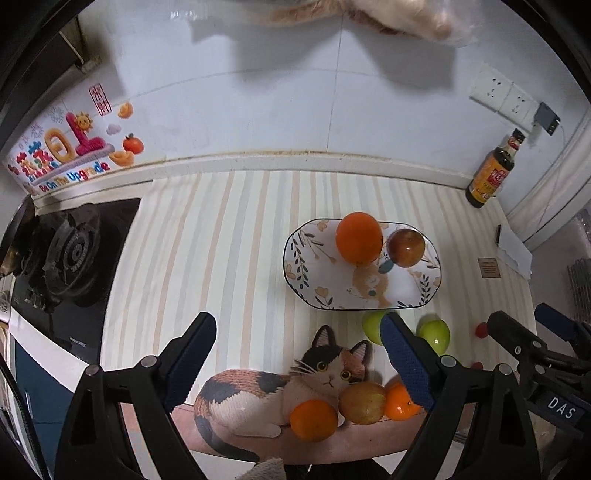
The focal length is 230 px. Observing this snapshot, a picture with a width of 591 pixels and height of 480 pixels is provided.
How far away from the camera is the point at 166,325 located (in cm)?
32.8

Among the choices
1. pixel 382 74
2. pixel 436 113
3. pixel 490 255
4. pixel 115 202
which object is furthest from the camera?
pixel 115 202

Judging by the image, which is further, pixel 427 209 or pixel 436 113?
pixel 427 209

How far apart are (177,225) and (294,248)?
0.250 metres

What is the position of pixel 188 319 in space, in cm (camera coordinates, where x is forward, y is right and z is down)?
(33.5, -18.1, 11.5)

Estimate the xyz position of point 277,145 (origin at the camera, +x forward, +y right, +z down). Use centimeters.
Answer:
(43.8, -4.0, -22.1)

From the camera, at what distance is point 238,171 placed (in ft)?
1.582

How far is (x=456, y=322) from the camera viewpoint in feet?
1.089

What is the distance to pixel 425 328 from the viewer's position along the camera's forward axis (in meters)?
0.297

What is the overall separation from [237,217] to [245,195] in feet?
0.181

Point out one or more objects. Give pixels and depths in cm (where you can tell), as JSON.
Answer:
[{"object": "cat-shaped mat", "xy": [259, 399], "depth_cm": 28.3}, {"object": "oval floral plate", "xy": [307, 295], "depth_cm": 33.7}, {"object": "reddish apple", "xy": [406, 246], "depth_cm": 33.5}, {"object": "gas hob", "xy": [70, 255]}, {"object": "red-yellow apple", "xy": [363, 403], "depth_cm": 23.6}]

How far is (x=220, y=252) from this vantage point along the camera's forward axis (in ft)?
1.289

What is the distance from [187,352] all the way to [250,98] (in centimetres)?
40.5

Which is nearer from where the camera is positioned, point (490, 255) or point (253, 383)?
point (253, 383)

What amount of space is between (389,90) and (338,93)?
0.308ft

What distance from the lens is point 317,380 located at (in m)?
0.299

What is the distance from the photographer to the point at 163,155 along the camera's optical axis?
1.424ft

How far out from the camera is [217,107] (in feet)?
1.126
